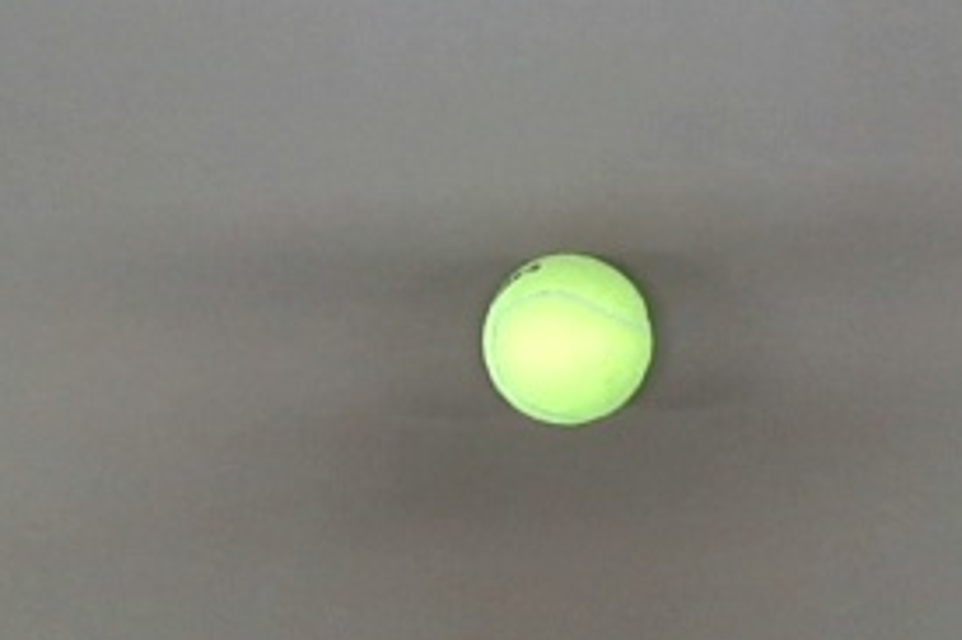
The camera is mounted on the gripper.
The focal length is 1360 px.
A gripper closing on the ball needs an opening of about 6.4 cm.
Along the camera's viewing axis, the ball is 50.5 cm out.
